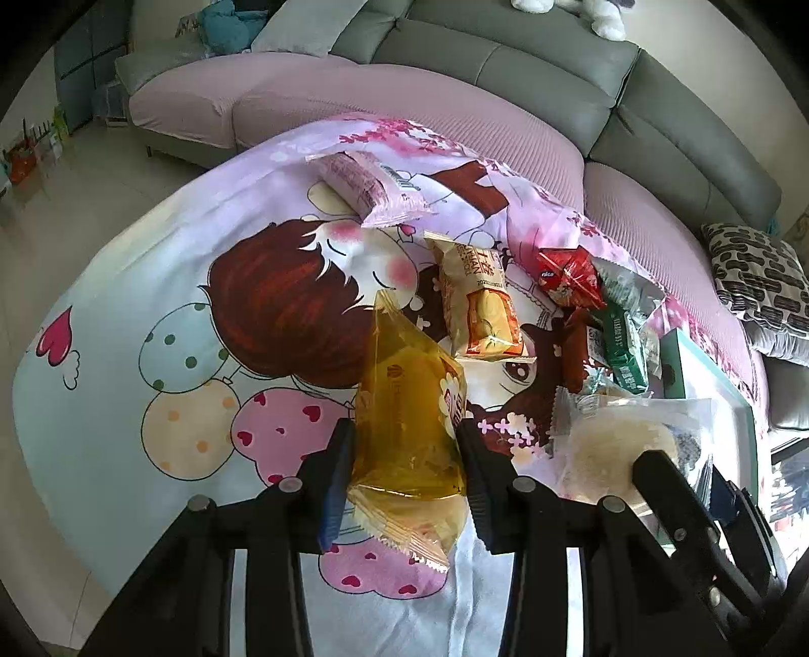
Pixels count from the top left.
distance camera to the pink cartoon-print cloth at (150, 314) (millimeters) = 152
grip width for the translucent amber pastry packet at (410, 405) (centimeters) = 3.6
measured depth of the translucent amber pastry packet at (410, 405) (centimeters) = 10.6
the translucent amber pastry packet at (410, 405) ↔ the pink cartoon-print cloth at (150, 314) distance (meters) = 0.177
